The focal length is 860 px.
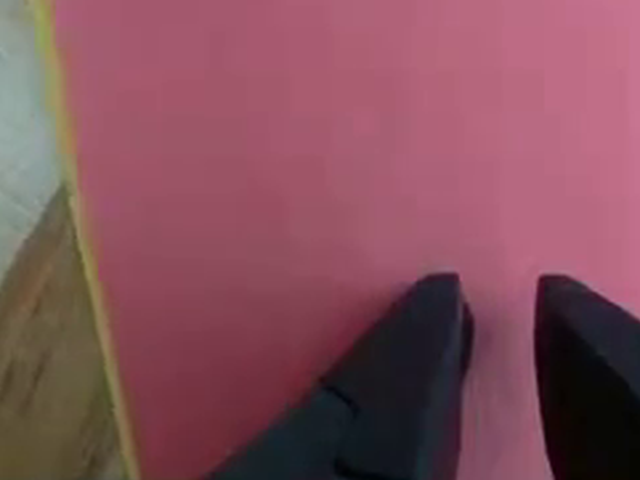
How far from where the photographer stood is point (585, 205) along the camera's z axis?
0.11 metres

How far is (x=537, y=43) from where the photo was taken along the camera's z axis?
0.363ft

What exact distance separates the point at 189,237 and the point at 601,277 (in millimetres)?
52

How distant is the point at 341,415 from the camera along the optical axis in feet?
0.23

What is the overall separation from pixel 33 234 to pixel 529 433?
6.3 centimetres

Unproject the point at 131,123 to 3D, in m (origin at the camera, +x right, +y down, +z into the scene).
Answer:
(-0.021, -0.014, 0.101)

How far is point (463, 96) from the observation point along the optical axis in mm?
109

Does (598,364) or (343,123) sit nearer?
(598,364)

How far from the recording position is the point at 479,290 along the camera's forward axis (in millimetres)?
107

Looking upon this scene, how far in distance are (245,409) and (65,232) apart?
28 millimetres

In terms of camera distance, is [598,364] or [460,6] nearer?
[598,364]

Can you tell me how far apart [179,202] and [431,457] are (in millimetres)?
47

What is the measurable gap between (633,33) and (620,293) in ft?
0.12

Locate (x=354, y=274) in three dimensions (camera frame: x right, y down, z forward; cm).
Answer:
(0.4, 0.4, 10.5)

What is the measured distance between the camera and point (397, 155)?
0.11m

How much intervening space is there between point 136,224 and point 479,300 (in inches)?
1.65

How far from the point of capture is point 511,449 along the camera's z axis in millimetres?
108

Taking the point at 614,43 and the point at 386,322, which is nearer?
the point at 386,322

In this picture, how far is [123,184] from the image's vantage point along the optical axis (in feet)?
0.33

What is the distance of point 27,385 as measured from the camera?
89mm

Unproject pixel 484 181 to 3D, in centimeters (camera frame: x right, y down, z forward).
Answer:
(2.1, -0.7, 10.8)
